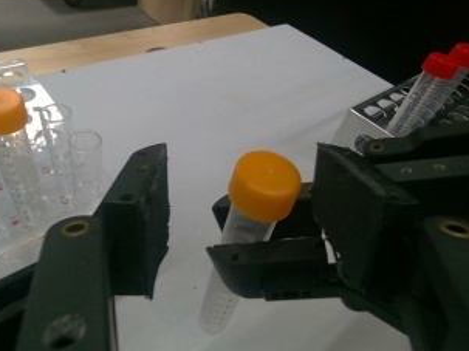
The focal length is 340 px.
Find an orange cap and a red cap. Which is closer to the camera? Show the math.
Orange cap: at (265, 181), depth ≈ 9.2 cm
Red cap: at (440, 65), depth ≈ 23.0 cm
Compare the depths: 9.2 < 23.0
Closer: orange cap
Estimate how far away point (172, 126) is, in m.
0.341
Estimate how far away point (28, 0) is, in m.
2.049
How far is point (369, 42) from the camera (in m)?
1.005
